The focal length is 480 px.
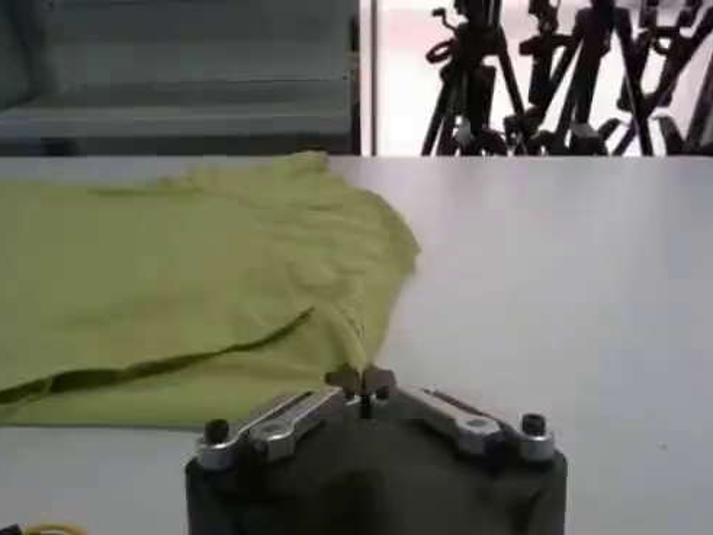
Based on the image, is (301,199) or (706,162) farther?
(706,162)

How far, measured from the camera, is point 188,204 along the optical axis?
1.419ft

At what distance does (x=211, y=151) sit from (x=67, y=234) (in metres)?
1.048

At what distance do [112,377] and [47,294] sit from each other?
0.365 feet

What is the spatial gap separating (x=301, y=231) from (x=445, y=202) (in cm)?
13.2

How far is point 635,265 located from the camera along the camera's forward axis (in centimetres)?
32.3

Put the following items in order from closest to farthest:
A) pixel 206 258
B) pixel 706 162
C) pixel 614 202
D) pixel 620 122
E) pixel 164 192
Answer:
1. pixel 206 258
2. pixel 614 202
3. pixel 164 192
4. pixel 706 162
5. pixel 620 122

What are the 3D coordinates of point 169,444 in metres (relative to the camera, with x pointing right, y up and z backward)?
(-0.080, -0.075, -0.201)

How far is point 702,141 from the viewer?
1.089 metres

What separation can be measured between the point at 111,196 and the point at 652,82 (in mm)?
1315

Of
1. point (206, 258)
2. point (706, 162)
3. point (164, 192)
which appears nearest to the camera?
point (206, 258)

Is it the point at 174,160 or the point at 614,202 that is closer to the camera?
the point at 614,202

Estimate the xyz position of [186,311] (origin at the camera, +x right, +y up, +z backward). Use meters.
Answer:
(-0.102, -0.027, -0.287)

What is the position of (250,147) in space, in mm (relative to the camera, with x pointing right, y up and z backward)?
(-301, 338, -1361)

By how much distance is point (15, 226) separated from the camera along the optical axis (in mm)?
404

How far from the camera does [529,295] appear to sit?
294mm

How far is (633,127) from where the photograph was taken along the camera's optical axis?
1.250m

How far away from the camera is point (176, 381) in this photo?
0.232 m

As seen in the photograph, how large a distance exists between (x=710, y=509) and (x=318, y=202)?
13.17 inches

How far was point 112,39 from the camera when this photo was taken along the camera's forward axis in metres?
1.286

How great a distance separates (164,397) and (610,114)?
1366 millimetres

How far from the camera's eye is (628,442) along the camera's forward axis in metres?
0.199

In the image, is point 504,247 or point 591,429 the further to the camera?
point 504,247
